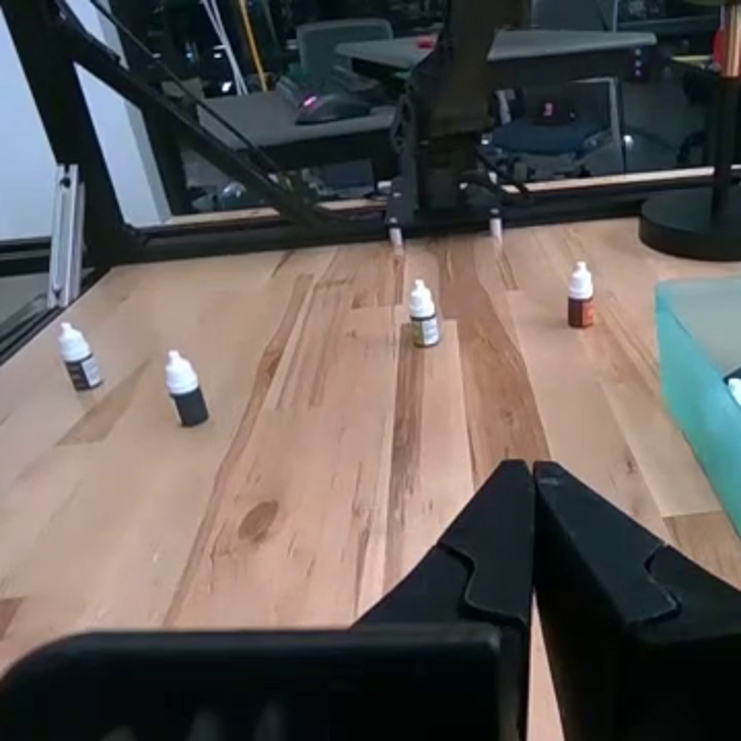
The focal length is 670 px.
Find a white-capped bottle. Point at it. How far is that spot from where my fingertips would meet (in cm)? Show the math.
Where the fingertips would meet: pixel (536, 487), depth ≈ 10.9 cm
White-capped bottle: pixel (75, 348), depth ≈ 46.6 cm
Forward = object depth - fingertip depth = 46.6 - 10.9 = 35.7 cm
Right of the fingertips ≈ -28.8 cm
Down from the fingertips ≈ -3.5 cm
Total distance = sqrt(forward^2 + right^2 + down^2) = sqrt(35.7^2 + (-28.8)^2 + (-3.5)^2) = 46.0 cm
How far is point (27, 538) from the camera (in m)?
0.34
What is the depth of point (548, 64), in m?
1.15
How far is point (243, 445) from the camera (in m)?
0.40
